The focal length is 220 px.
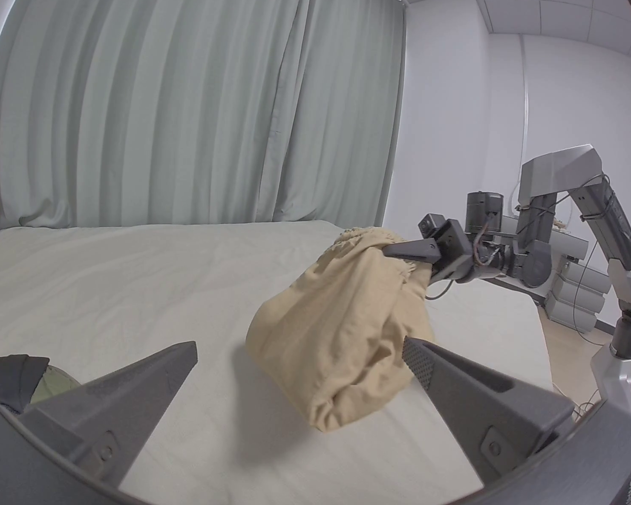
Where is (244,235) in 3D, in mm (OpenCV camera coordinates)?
(-337, -77, 1014)

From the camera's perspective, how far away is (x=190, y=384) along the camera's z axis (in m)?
0.269

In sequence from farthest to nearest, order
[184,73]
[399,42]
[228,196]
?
1. [399,42]
2. [228,196]
3. [184,73]

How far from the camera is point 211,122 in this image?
36.29 inches

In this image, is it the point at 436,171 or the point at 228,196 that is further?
the point at 436,171

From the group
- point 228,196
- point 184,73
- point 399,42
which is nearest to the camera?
point 184,73

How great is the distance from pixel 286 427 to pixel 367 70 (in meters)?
2.154

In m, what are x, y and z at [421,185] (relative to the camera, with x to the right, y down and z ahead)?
(0.994, -0.603, 1.907)

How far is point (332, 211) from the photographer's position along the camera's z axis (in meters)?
1.784

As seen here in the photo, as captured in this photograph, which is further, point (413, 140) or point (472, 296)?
point (413, 140)

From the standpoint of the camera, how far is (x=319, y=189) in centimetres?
156.3

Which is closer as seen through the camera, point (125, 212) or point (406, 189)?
point (125, 212)

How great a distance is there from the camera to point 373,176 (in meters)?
1.917

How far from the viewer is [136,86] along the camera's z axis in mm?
604

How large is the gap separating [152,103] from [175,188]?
423mm

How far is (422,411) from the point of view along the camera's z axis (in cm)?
30.0

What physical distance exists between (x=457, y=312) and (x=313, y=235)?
813 mm

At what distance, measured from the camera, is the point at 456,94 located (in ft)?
4.956

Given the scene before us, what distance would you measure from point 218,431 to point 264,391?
0.091 meters

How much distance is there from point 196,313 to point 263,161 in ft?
3.405

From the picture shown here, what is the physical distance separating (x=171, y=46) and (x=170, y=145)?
499 mm

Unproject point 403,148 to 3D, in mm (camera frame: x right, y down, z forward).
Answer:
(875, -992, 1952)

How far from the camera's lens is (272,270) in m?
0.703
